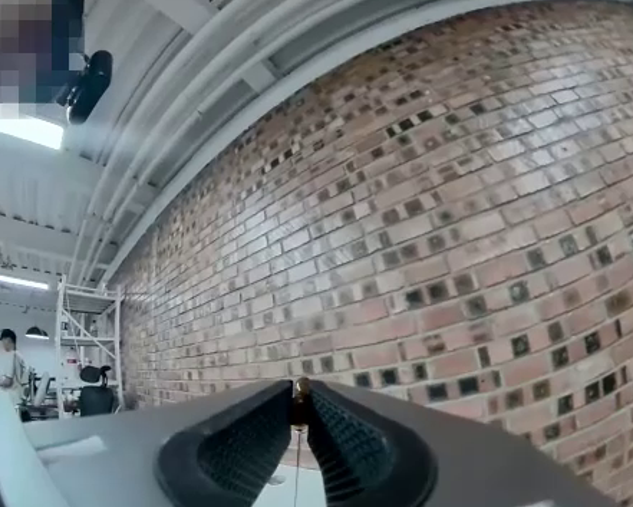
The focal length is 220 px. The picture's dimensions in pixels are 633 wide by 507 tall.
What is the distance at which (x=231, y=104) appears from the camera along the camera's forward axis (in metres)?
1.369

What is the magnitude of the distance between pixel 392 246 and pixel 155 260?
63.69 inches

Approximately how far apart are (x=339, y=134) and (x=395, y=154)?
0.844 ft

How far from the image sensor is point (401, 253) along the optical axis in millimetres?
576

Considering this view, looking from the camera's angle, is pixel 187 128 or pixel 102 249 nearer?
pixel 187 128

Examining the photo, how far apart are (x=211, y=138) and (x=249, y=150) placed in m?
0.543

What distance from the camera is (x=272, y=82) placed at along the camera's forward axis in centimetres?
117.9

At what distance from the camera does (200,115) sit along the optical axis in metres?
1.129

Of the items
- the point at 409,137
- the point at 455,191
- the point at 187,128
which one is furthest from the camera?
the point at 187,128

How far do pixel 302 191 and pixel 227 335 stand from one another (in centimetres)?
65.5

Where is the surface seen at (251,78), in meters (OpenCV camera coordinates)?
(-0.373, -1.081, 1.118)

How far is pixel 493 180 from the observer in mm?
496

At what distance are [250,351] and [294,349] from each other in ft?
0.679

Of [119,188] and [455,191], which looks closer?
[455,191]

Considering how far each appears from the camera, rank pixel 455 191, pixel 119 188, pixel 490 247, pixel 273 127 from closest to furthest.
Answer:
pixel 490 247, pixel 455 191, pixel 273 127, pixel 119 188

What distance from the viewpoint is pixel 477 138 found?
540 millimetres

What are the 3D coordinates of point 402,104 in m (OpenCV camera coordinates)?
(0.315, -0.546, 0.697)

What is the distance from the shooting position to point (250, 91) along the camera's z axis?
1308 mm

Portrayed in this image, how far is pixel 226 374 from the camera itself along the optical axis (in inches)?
30.36

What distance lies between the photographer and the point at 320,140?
0.840m

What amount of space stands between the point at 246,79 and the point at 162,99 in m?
0.621

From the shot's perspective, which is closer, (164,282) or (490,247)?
(490,247)

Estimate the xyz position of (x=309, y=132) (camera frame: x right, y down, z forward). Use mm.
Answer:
(-26, -520, 884)
